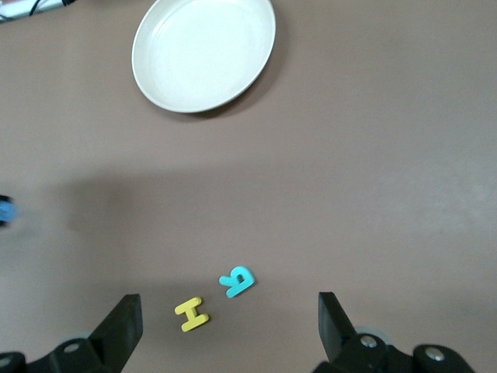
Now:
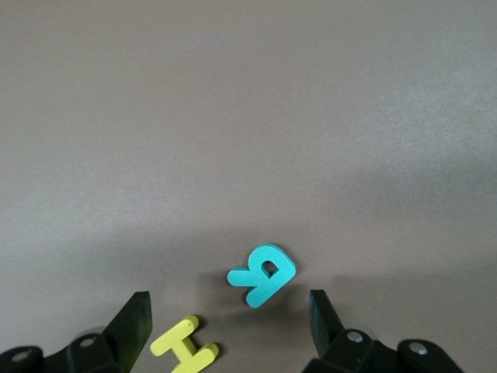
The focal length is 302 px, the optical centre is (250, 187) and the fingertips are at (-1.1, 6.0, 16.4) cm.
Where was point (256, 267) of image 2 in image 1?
[234, 277]
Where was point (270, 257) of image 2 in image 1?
[242, 273]
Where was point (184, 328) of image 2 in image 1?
[193, 302]
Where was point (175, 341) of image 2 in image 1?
[187, 308]
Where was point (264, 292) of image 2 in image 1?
[236, 290]
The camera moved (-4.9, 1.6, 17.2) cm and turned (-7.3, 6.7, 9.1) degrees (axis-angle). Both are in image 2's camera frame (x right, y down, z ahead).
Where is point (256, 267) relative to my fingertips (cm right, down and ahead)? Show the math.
Same point in image 1: (234, 277)
Lens distortion: small
With the camera's turn undone = (234, 277) rotated by (7.3, -6.7, -9.1) degrees = (211, 241)
Disparity in x = 211 - 256 = -45 px
Pixels from centre = 211 - 250 = -39 px
Depth = (focal length * move right - pixels from centre * move ahead) / disparity = (302 * (-4.9) - (-39) * 17.2) / (-45) = (-1479.8 - (-670.8)) / (-45) = -809 / (-45) = 18.0 cm
Right of the camera = (x - centre x) * depth / focal length = (256 - 250) * 18.0 / 302 = 0.4 cm
Down from the camera = (y - centre y) * depth / focal length = (267 - 187) * 18.0 / 302 = 4.8 cm
From the fingertips = (right, down, depth) - fingertips = (0.4, 4.8, 18.0) - (-1.1, 6.0, 16.4) = (1.5, -1.2, 1.6) cm
If I closed now, would that point be between the fingertips? no
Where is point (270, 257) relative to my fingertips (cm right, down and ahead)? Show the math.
Same point in image 1: (242, 273)
Lens distortion: small
With the camera's turn undone = (242, 273) rotated by (7.3, -6.7, -9.1) degrees = (218, 236)
Disparity in x = 218 - 270 = -52 px
Pixels from centre = 218 - 250 = -32 px
Depth = (focal length * move right - pixels from centre * move ahead) / disparity = (302 * (-4.9) - (-32) * 17.2) / (-52) = (-1479.8 - (-550.4)) / (-52) = -929.4 / (-52) = 17.9 cm
Right of the camera = (x - centre x) * depth / focal length = (270 - 250) * 17.9 / 302 = 1.2 cm
Down from the camera = (y - centre y) * depth / focal length = (257 - 187) * 17.9 / 302 = 4.1 cm
From the fingertips = (right, down, depth) - fingertips = (1.2, 4.1, 17.9) - (-1.1, 6.0, 16.4) = (2.3, -1.9, 1.5) cm
If I closed now, would that point be between the fingertips? no
